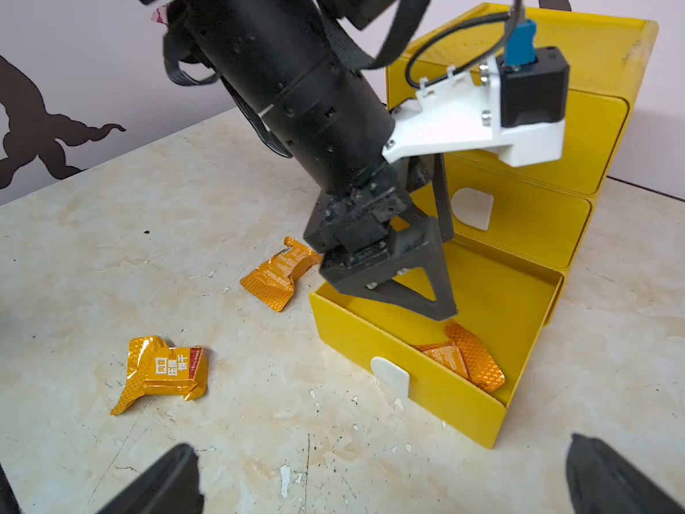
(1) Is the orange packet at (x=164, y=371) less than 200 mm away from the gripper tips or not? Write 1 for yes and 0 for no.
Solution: 0
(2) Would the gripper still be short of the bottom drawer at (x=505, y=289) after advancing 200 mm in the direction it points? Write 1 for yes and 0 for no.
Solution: 1
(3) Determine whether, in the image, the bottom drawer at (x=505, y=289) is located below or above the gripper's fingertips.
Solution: above
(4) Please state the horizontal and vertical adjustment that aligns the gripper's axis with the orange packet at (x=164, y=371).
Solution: left by 20.0 cm, down by 16.2 cm
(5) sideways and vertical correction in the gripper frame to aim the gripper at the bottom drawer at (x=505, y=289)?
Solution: right by 12.9 cm, down by 14.8 cm
